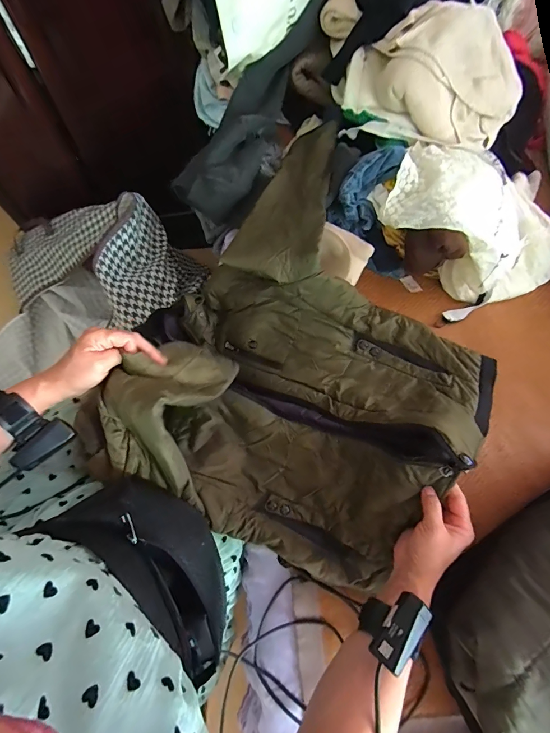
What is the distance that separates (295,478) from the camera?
0.544 m

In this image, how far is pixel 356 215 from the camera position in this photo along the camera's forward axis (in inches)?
25.78

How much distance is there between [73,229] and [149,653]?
103.5 cm

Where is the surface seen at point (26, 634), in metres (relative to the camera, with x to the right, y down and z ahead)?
(-0.157, 0.170, 0.214)

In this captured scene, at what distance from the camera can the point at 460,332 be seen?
2.182 feet

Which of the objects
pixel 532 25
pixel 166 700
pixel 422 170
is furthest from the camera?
pixel 532 25

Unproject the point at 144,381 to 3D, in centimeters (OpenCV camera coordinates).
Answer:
(-16.1, 2.0, 43.2)

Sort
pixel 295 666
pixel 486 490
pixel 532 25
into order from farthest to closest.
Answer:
1. pixel 532 25
2. pixel 486 490
3. pixel 295 666

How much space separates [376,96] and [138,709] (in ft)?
2.987

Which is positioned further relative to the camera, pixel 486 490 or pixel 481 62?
pixel 481 62

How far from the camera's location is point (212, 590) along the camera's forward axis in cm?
41.2

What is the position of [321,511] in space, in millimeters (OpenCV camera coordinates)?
(71, 221, 517)

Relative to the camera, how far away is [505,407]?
60.9 cm

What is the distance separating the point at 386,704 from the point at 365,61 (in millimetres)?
978

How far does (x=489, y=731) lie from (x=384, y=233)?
69.1cm

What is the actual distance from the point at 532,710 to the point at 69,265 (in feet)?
3.985

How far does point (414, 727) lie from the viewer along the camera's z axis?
0.453 metres

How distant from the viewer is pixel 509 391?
0.626m

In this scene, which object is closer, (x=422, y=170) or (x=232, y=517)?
(x=232, y=517)

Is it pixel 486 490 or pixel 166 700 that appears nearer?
pixel 166 700

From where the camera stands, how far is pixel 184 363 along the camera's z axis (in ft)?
1.632

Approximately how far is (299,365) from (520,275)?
1.574 feet

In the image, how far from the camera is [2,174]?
4.271 ft
